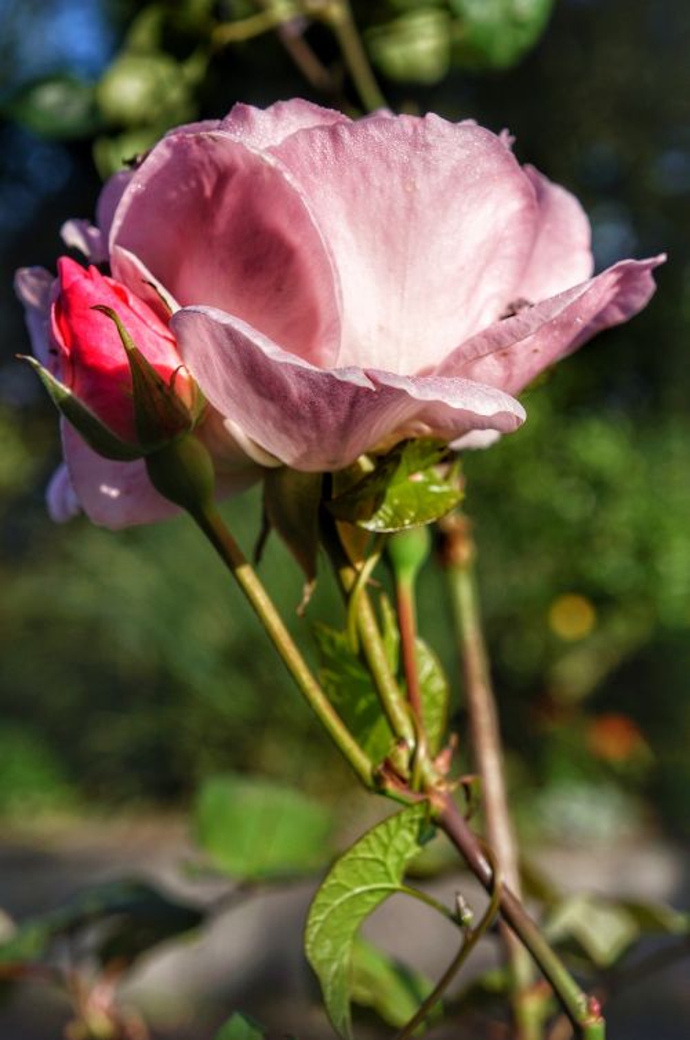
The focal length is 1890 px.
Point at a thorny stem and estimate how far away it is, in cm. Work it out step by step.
Location: (283, 639)
Endpoints: (203, 509), (369, 785)
Size in pixels = √((369 - 203)² + (785 - 509)²) = 322 px
True size ≈ 3.9 cm
Distance from the camera = focal length × true size / size in pixels = 1890 × 3.9 / 322 = 22.9 cm
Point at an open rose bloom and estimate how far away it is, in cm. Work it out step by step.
Location: (322, 288)
Endpoints: (35, 338), (658, 261)
Size in pixels = √((658 - 35)² + (338 - 261)²) = 628 px
True size ≈ 7.7 cm
Distance from the camera = focal length × true size / size in pixels = 1890 × 7.7 / 628 = 23.2 cm
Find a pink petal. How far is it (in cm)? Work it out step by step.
Location: (323, 396)
Endpoints: (188, 366), (514, 426)
Size in pixels = √((514 - 188)² + (426 - 366)²) = 331 px
True size ≈ 3.9 cm
Distance from the camera = focal length × true size / size in pixels = 1890 × 3.9 / 331 = 22.3 cm
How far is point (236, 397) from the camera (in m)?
0.224
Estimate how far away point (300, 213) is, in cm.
22.4
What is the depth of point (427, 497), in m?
0.239
